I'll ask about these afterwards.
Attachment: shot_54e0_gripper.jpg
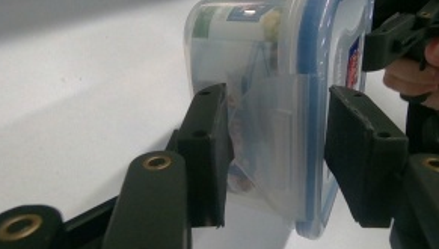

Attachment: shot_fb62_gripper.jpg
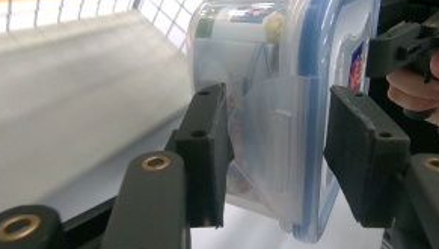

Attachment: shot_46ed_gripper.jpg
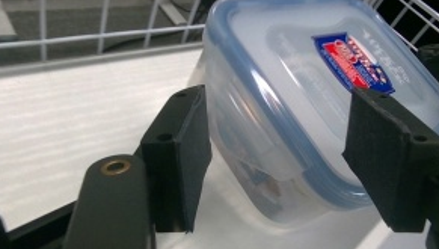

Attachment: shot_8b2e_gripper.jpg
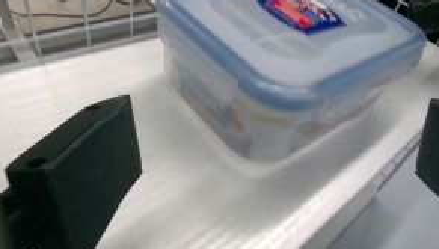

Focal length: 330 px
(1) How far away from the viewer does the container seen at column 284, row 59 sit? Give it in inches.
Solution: 4.9 inches.
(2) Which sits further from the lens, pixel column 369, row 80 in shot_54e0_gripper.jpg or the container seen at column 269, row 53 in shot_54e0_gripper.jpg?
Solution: Pixel column 369, row 80 in shot_54e0_gripper.jpg.
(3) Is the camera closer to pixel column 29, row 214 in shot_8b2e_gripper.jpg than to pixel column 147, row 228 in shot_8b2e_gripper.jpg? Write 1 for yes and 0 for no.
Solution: 1
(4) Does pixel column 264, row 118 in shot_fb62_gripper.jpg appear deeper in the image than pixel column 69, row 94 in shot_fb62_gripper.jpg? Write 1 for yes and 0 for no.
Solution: 0
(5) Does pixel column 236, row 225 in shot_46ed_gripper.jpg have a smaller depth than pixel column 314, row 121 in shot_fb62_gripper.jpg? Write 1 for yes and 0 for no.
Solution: 0
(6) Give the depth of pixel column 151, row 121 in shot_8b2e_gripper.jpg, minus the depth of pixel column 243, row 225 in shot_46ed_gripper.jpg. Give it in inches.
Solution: 1.0 inches.
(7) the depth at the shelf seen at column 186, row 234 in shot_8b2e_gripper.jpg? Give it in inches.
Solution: 4.8 inches.
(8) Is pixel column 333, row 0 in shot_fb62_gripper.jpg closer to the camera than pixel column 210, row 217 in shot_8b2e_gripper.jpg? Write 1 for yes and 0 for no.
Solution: 1
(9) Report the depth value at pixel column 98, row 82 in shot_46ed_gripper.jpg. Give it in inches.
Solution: 6.6 inches.
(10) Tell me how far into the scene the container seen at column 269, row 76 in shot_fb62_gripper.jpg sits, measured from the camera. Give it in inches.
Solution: 4.5 inches.
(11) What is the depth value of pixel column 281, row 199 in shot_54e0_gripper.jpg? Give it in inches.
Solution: 5.2 inches.
